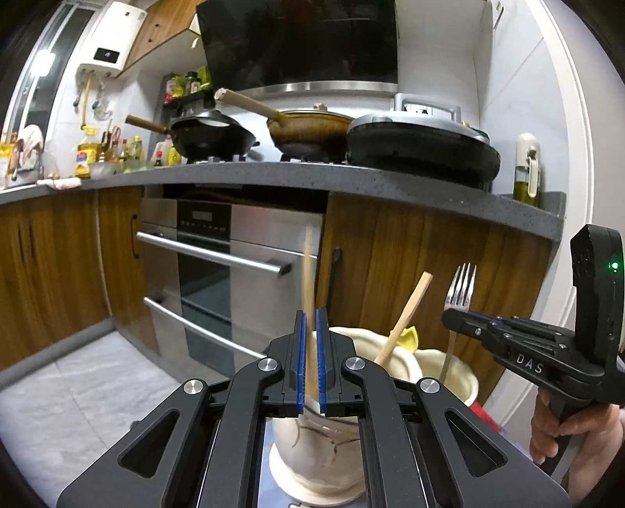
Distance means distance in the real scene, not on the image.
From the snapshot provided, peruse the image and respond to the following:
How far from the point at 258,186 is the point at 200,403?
0.542 meters

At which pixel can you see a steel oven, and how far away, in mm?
(219, 274), 534 mm

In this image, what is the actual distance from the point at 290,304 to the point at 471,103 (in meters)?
1.030

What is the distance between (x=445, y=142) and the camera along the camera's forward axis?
27.5 centimetres

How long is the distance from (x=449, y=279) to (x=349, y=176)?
0.242m

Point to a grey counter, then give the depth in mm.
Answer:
(274, 176), 405 mm

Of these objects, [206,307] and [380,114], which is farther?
[206,307]

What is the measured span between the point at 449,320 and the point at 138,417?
0.971 metres

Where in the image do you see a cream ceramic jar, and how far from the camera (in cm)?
(313,461), 10.5 cm

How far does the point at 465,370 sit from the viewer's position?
16.8cm

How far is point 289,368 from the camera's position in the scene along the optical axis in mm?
80

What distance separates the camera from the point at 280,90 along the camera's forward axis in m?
0.881

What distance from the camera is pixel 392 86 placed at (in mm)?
721

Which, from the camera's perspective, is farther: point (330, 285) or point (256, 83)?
point (256, 83)

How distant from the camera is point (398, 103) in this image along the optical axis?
0.368 m

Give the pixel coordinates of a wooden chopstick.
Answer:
(309,274)

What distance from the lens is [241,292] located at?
1.713ft

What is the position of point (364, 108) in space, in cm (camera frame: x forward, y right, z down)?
(85.0, 21.6, -62.3)

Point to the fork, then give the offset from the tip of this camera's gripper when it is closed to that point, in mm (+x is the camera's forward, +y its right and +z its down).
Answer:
[461,289], offset (54, 133, -7)

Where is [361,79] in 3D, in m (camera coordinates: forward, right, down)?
(0.743, 0.193, -0.706)

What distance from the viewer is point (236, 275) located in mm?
515

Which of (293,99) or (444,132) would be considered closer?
(444,132)
